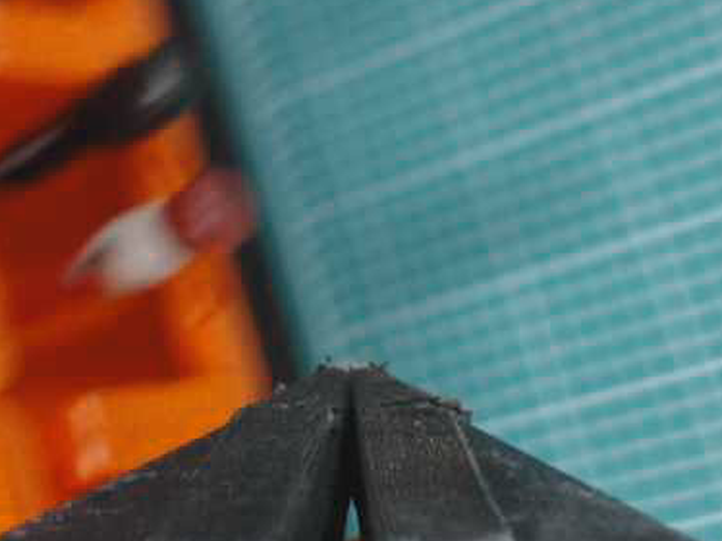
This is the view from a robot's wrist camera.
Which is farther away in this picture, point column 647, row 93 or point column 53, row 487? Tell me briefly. Point column 647, row 93.
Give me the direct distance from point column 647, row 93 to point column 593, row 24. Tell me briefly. Roughly 3.3 centimetres in a straight line.
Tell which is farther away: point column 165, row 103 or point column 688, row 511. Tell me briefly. Looks like point column 688, row 511.
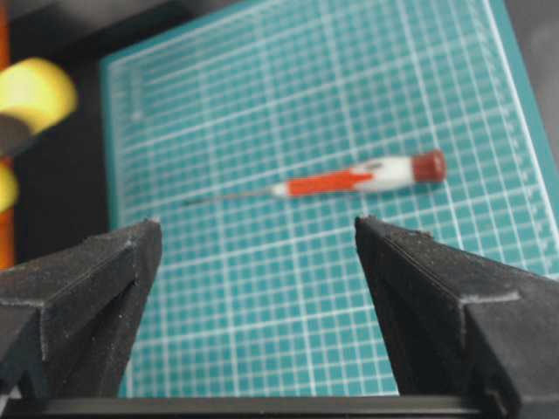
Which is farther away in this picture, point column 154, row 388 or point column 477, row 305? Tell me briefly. Point column 154, row 388.
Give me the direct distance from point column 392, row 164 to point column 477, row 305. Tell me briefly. Roughly 26.4 centimetres in a straight line.
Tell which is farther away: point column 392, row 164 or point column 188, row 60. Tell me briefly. Looks like point column 188, row 60.
